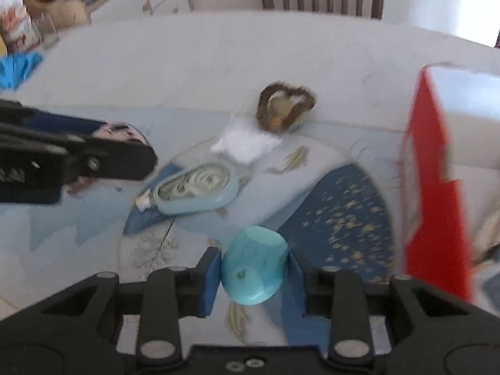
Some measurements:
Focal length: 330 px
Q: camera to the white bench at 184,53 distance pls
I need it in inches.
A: Roughly 19 inches.
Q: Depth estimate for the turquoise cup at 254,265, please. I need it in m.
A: About 0.13 metres.
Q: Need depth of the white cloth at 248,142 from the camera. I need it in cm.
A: 33 centimetres or so.
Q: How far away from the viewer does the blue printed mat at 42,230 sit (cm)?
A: Approximately 30 centimetres.
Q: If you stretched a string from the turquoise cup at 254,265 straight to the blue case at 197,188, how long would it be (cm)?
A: Straight line: 18 centimetres.
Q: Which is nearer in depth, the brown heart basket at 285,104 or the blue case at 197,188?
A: Closer: the blue case
